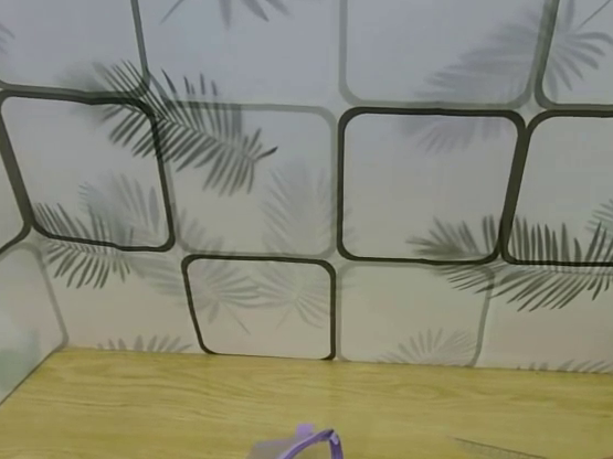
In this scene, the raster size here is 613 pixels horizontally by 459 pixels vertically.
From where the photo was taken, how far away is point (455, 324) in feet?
2.189

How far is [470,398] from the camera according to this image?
643mm

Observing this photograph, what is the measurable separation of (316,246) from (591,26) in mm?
368

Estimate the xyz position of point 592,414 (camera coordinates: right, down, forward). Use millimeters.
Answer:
(352, 253, 609)

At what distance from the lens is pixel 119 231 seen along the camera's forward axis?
65.7 cm

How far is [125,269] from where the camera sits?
0.683 m

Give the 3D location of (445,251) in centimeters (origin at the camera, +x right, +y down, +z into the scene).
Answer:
(16.5, 2.9, 62.0)

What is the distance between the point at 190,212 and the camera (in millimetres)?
629

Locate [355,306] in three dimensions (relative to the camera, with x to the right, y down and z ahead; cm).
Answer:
(6.3, 11.1, 66.8)

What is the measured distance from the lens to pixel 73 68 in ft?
1.918

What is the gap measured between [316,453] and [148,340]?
323 mm

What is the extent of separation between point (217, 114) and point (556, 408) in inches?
21.90

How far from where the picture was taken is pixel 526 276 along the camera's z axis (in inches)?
24.79

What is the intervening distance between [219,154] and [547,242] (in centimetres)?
39.1

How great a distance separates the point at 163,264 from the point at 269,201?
169 millimetres

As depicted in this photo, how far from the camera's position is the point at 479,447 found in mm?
561

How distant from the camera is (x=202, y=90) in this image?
0.569 m
